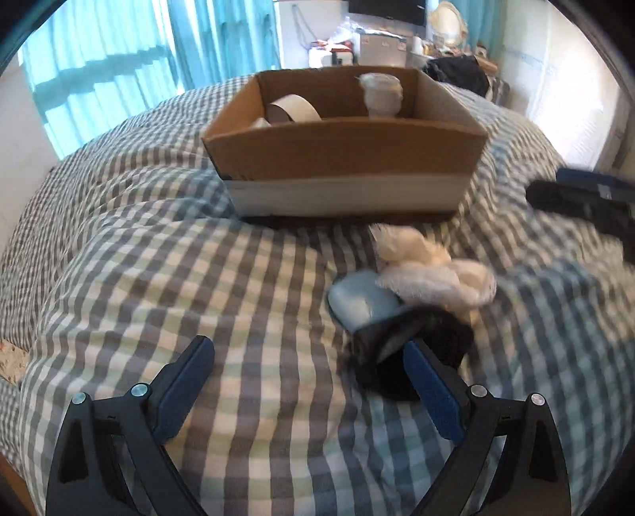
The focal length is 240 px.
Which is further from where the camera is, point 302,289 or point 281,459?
point 302,289

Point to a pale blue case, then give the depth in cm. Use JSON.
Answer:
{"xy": [356, 302], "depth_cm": 17.0}

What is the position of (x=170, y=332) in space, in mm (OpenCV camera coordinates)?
(-66, 29, 103)

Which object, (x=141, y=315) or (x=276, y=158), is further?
(x=276, y=158)

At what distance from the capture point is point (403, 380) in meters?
0.114

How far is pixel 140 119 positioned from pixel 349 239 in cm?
64.7

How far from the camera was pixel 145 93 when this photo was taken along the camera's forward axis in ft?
3.132

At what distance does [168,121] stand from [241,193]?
0.406 m

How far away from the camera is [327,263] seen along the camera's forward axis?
0.198 metres

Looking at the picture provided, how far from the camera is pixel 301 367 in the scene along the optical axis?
4.83 inches

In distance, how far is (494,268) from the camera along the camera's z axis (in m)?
0.164

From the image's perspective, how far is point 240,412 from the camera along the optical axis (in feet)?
0.303

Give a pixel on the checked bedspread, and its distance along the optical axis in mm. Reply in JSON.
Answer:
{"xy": [237, 285], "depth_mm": 153}

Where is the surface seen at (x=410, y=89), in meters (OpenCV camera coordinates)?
(0.135, -0.241, 0.233)

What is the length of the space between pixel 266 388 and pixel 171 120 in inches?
21.51

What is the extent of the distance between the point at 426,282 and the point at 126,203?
0.274m

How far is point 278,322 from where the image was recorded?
0.143m

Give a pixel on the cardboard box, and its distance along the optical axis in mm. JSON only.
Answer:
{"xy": [345, 159], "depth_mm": 157}

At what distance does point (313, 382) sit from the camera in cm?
11.9
